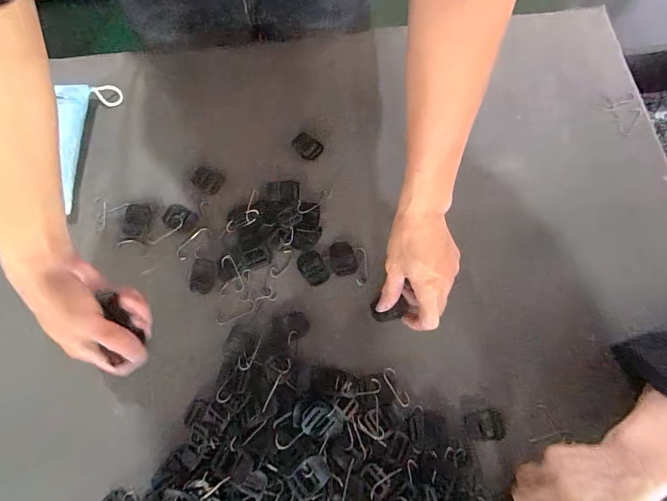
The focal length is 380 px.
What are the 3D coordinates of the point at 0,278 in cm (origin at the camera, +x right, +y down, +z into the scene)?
(-36.2, 3.0, 41.2)

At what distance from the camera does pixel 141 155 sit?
46.4 cm

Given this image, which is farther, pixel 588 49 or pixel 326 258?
pixel 588 49

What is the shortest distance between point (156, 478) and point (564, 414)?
412mm

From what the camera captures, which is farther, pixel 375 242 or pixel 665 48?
pixel 665 48

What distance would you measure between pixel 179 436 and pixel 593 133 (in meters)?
0.603

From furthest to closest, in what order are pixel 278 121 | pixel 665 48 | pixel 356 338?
1. pixel 665 48
2. pixel 278 121
3. pixel 356 338

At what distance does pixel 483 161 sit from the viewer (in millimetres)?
457

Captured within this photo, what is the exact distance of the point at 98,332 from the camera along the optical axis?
0.310 m

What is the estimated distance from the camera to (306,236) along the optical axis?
439mm

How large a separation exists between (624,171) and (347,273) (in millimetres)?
376

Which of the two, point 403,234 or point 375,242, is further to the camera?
point 375,242

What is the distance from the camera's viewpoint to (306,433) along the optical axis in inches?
14.59

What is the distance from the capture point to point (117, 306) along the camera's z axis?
0.334m

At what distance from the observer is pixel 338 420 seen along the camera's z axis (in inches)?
14.86

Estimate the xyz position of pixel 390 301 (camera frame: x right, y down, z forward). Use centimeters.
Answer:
(6.0, 5.2, 40.0)

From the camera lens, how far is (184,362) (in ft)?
1.306

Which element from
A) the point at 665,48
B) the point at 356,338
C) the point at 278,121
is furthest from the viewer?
the point at 665,48

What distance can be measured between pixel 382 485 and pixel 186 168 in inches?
15.86

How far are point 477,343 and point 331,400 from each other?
0.168 m

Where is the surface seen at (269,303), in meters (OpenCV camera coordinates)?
(-0.070, 0.058, 0.421)

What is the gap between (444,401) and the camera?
0.399 meters

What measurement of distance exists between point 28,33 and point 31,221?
0.447ft
